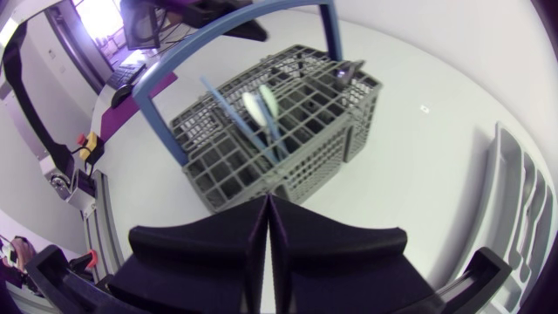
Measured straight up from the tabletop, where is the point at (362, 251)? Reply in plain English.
Its height is 20.9 cm.

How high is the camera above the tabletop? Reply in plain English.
It's 25.6 cm up.

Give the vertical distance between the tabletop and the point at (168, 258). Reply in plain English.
It's 21.7 cm up.

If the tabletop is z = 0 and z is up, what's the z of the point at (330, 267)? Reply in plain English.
Its height is 20.7 cm.

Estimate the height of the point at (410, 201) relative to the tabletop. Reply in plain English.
It's 0.0 cm up.

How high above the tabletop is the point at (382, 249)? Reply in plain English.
Its height is 20.8 cm.

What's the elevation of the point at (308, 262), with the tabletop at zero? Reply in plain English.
It's 21.0 cm up.

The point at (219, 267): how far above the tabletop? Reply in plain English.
It's 21.3 cm up.

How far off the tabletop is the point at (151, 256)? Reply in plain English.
It's 21.7 cm up.

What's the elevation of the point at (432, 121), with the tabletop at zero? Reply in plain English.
Its height is 0.0 cm.

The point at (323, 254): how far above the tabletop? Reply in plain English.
Its height is 21.2 cm.

